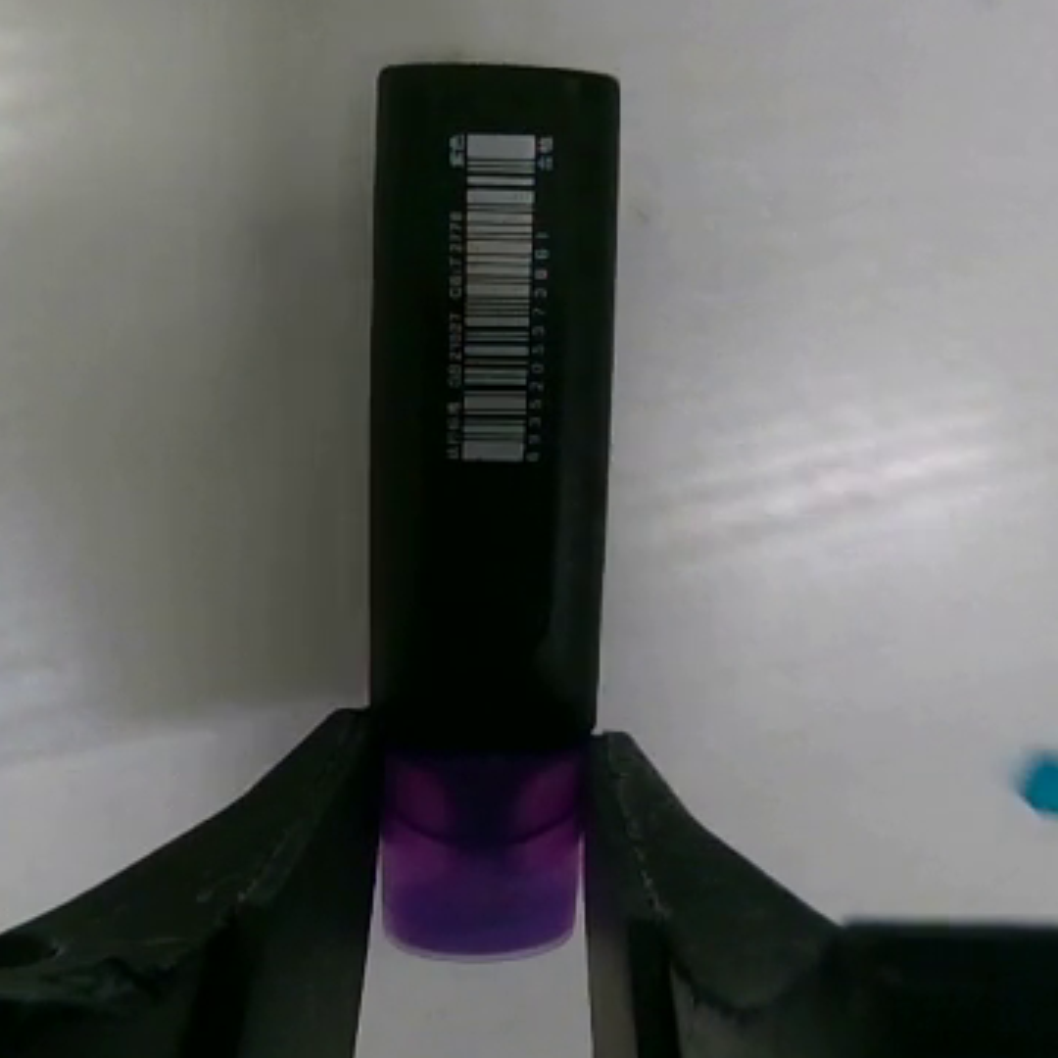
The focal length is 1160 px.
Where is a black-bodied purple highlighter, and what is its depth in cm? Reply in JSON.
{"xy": [498, 154], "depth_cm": 11.4}
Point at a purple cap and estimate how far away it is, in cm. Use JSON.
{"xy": [483, 830], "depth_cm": 13.8}
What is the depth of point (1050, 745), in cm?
20.6
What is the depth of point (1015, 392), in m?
0.169
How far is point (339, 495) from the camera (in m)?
0.146
